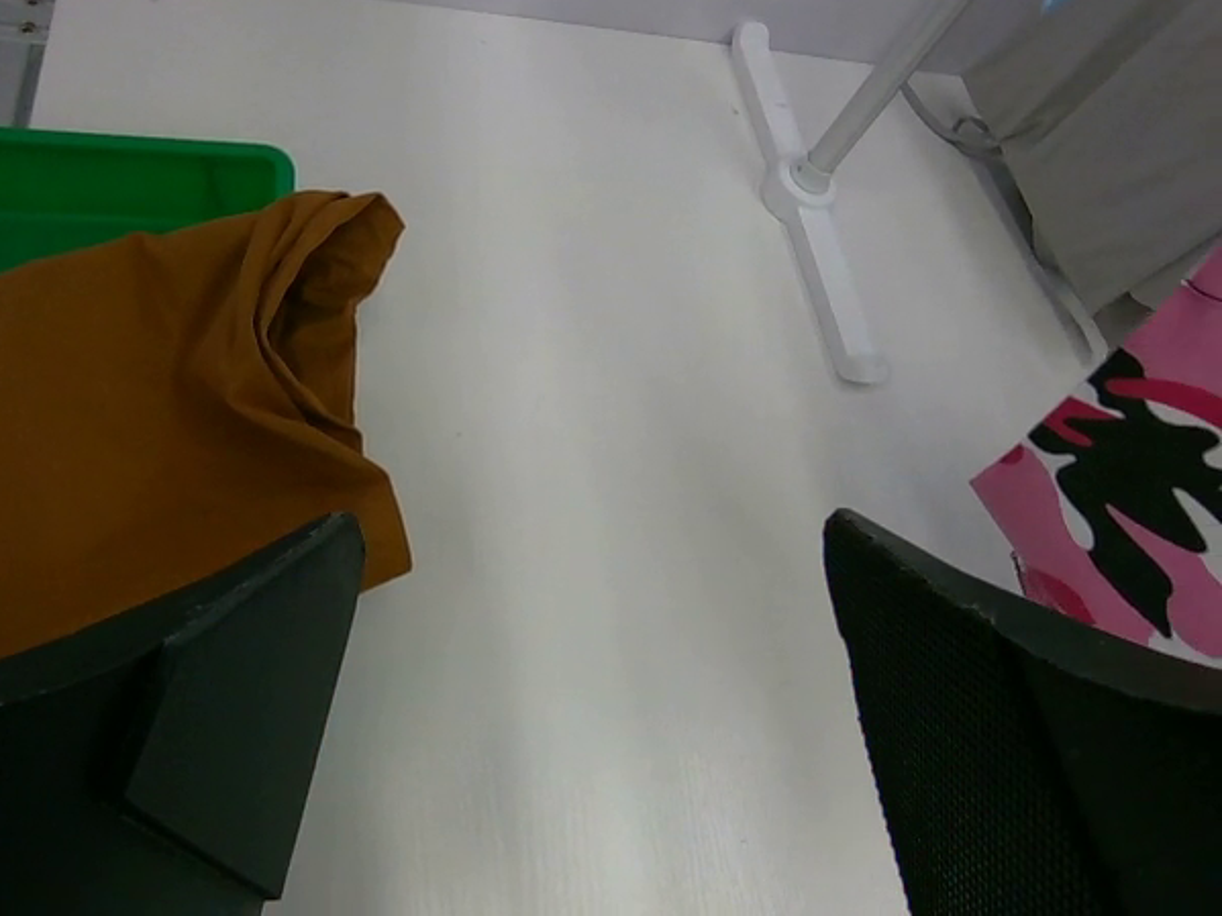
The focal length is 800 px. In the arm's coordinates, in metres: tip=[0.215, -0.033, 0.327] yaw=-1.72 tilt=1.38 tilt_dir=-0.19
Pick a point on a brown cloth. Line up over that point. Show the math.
Brown cloth: at (135, 400)
Spot straight below the gripper: (443, 743)
Error right in the image ~ -0.162 m
Error up in the image ~ 0.129 m
Image right, in the arm's axes = (cos(yaw), sin(yaw)) = (cos(-1.72), sin(-1.72)) = (-0.149, -0.989)
Image up, in the arm's axes = (-sin(yaw), cos(yaw)) = (0.989, -0.149)
Move = error right * image right + error up * image up = -0.162 * (-0.149, -0.989) + 0.129 * (0.989, -0.149) = (0.152, 0.141) m
Goal = tip + move = (0.215, -0.033) + (0.152, 0.141) = (0.367, 0.108) m
Length of the move = sqrt(0.152**2 + 0.141**2) = 0.207 m
Lined up already (within 0.02 m)? 0.207 >= 0.02, so no
